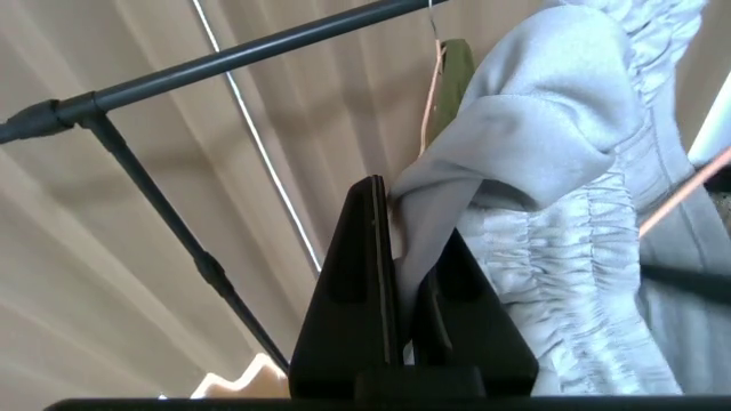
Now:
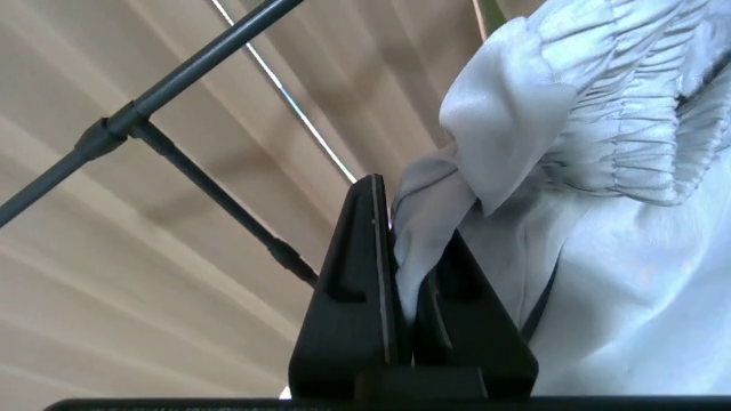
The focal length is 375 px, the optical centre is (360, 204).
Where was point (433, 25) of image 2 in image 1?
[393, 80]
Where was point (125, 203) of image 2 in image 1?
[27, 175]
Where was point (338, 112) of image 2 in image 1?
[289, 135]
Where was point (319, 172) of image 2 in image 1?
[255, 187]
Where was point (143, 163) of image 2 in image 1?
[64, 138]
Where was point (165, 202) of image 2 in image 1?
[78, 183]
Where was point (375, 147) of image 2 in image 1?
[315, 175]
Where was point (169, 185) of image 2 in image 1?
[89, 167]
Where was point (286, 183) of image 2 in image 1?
[219, 190]
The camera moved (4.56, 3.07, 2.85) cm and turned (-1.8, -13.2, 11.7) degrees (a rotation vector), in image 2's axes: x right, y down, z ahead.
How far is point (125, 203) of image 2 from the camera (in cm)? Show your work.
Match in image 1: (27, 175)
Lens distortion: small
Without the rotation = (27, 175) rotated by (1.8, 13.2, -11.7) degrees = (157, 218)
Shift in x = 157 - 125 = 32 px
Pixels from centre = 157 - 360 = -203 px
Depth = (focal length · move right - pixels from centre · move ahead) / shift = (375 · 4.56 - (-203) · 2.85) / 32 = (1710 - (-578.55)) / 32 = 2288.55 / 32 = 71.5 cm
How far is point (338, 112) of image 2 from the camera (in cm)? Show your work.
Match in image 1: (289, 135)
Lens distortion: small
Without the rotation = (289, 135) rotated by (1.8, 13.2, -11.7) degrees = (362, 131)
Shift in x = 362 - 338 = 24 px
Pixels from centre = 362 - 360 = 2 px
Depth = (focal length · move right - pixels from centre · move ahead) / shift = (375 · 4.56 - 2 · 2.85) / 24 = (1710 - 5.7) / 24 = 1704.3 / 24 = 71.0 cm
